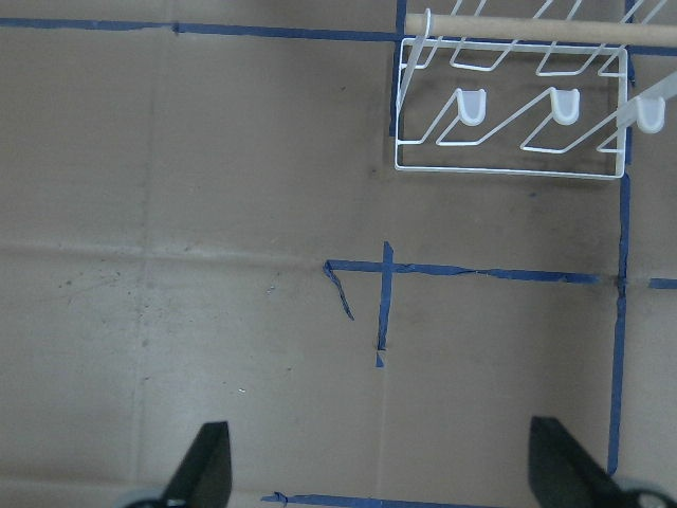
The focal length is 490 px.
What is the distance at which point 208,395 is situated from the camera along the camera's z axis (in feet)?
1.649

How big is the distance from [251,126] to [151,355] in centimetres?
25.7

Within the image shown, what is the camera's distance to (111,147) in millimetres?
511

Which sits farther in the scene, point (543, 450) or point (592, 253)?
point (592, 253)

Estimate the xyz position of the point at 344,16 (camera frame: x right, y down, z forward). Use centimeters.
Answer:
(0.4, -24.6, 50.9)

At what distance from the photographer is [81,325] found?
50.8cm

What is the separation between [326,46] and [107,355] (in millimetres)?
391

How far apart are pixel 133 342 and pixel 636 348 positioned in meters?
0.510

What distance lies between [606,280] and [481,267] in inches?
4.96

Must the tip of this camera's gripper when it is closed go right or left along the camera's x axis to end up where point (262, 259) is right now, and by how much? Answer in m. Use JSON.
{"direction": "left", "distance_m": 0.092}

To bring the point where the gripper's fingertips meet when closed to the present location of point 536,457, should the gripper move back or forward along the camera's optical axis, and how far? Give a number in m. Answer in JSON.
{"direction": "back", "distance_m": 0.020}

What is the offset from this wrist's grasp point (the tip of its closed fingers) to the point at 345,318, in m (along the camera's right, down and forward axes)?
(-0.007, 0.008, 0.341)

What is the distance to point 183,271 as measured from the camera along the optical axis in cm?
50.6

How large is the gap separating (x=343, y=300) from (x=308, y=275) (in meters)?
0.043

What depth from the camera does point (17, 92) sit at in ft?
1.690

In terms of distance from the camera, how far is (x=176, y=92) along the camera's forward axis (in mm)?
511

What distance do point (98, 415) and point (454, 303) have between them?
0.382m

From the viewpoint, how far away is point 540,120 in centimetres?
50.1

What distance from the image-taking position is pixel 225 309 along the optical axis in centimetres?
50.4

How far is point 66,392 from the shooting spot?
1.662ft

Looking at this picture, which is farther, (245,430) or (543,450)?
(245,430)

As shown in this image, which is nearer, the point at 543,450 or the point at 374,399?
the point at 543,450

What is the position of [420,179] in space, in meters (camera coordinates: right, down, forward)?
(0.081, -0.076, 0.503)

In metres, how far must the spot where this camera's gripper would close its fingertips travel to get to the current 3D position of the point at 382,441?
0.363

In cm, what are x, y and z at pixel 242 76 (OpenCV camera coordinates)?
(-10.2, -18.4, 51.0)
